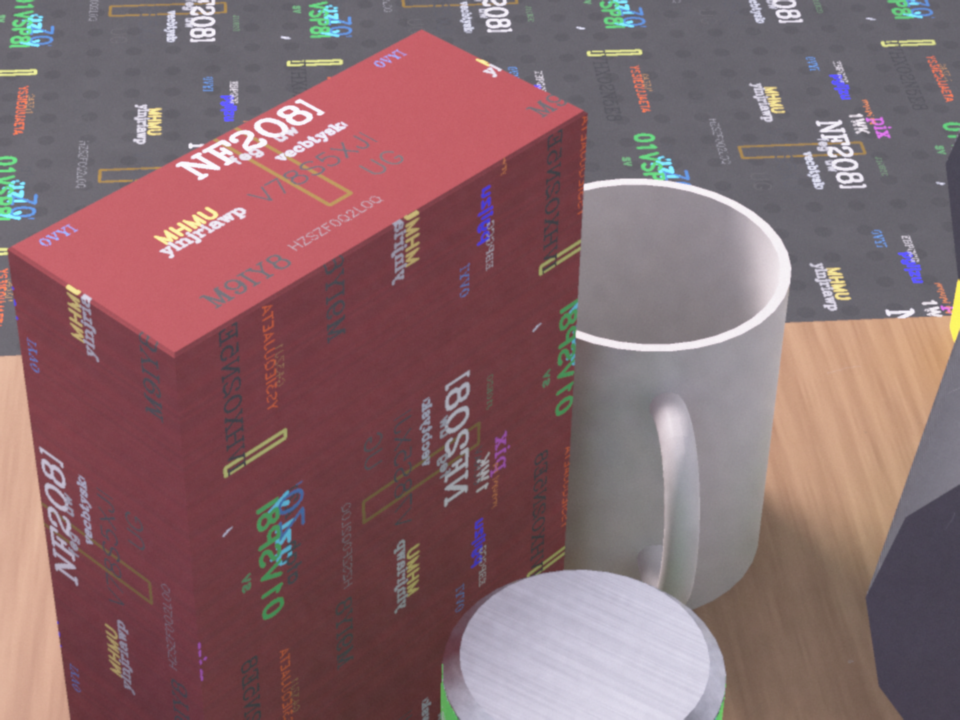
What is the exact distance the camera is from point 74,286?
53.8 cm

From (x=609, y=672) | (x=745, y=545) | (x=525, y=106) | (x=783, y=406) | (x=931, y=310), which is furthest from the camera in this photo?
(x=931, y=310)

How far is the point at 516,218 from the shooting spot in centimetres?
59.7

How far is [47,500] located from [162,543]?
0.156 ft

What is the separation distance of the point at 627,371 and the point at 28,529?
212 millimetres

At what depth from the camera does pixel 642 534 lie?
0.708 m

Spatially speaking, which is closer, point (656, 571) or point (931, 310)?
point (656, 571)

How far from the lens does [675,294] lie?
2.467 ft

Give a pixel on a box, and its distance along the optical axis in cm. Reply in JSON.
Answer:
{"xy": [308, 395], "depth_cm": 56.4}

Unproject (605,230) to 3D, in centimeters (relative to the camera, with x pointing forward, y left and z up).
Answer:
(73.8, -3.9, 4.0)

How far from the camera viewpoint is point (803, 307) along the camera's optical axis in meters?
2.426

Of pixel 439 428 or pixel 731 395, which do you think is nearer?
pixel 439 428

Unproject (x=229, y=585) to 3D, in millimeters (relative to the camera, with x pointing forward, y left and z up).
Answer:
(574, 61, -55)

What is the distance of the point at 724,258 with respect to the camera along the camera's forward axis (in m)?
0.733

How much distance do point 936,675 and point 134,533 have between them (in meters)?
0.199

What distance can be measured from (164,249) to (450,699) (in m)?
0.123

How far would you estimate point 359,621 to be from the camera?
627 millimetres

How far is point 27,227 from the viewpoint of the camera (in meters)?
2.514
